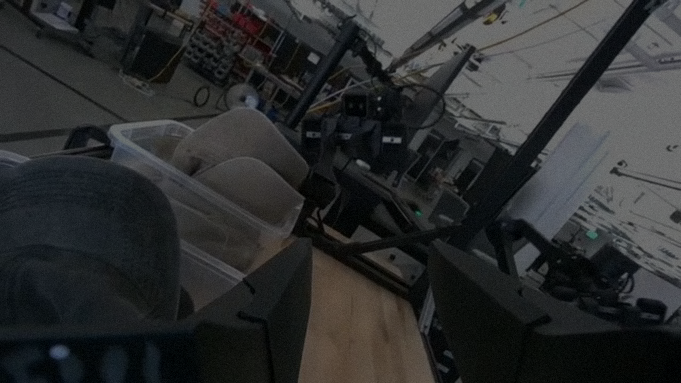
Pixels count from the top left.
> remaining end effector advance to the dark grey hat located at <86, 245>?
4.2 inches.
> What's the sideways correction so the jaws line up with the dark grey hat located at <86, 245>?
Left: 7.2 inches.
